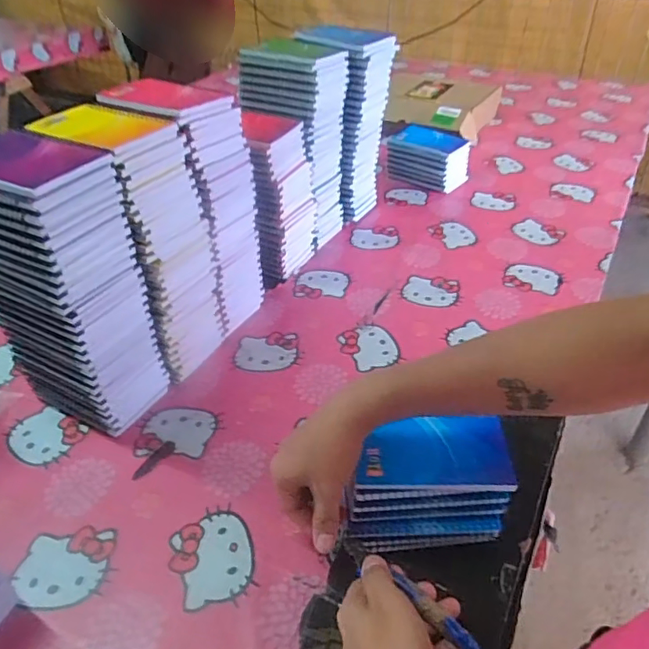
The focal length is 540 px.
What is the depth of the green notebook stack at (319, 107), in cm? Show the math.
Endpoints: (317, 46), (317, 249)
True size ~ 31.0 cm
Size in pixels = 249 - 46 = 203 px
Depth = focal length * true size / size in pixels = 540 * 31.0 / 203 = 82.5 cm
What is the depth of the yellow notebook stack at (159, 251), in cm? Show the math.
Endpoints: (78, 105), (218, 347)
True size ~ 32.0 cm
Size in pixels = sqrt((218 - 78)**2 + (347 - 105)**2) = 280 px
Depth = focal length * true size / size in pixels = 540 * 32.0 / 280 = 61.7 cm
